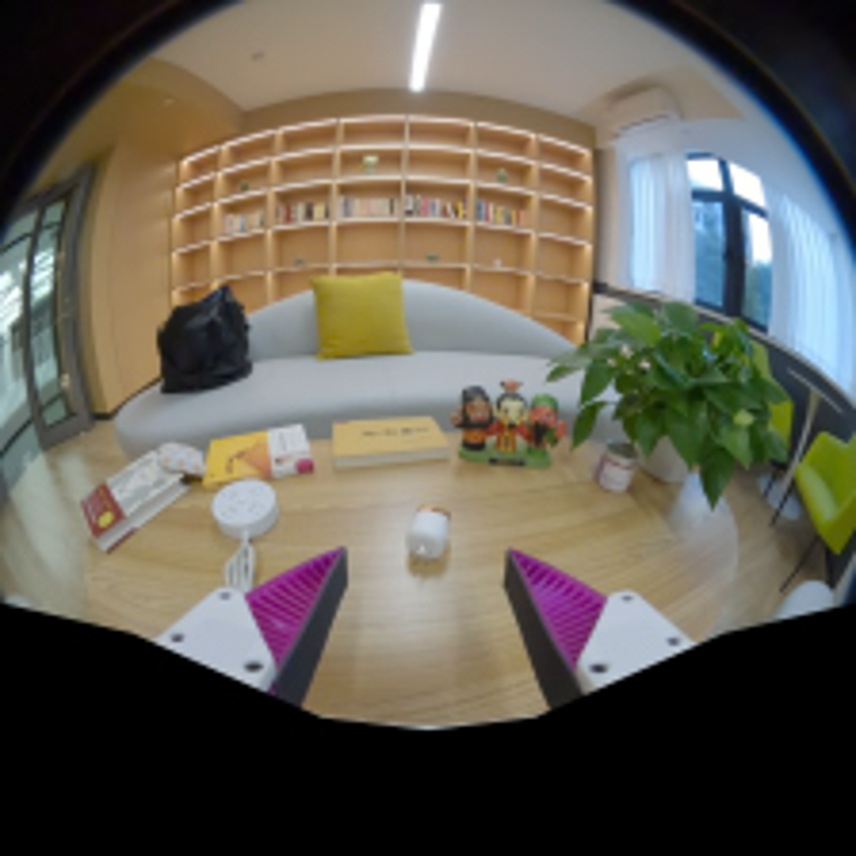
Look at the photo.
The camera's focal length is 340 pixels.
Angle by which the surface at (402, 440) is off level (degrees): 1
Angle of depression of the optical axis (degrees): 28
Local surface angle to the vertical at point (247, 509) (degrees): 88
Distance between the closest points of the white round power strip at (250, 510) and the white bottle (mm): 177
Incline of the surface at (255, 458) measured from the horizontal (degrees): 1
